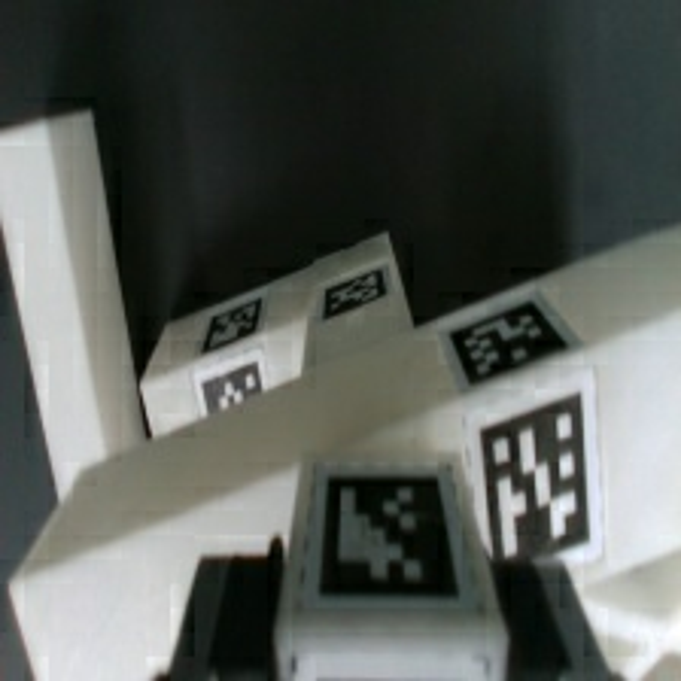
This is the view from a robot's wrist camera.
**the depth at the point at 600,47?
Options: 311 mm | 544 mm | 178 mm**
178 mm

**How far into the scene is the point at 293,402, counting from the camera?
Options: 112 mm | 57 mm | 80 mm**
112 mm

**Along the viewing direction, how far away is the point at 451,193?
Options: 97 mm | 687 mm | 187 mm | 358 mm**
187 mm

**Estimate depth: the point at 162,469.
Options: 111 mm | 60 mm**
111 mm

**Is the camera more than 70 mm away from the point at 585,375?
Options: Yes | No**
Yes

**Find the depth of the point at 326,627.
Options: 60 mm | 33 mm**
60 mm

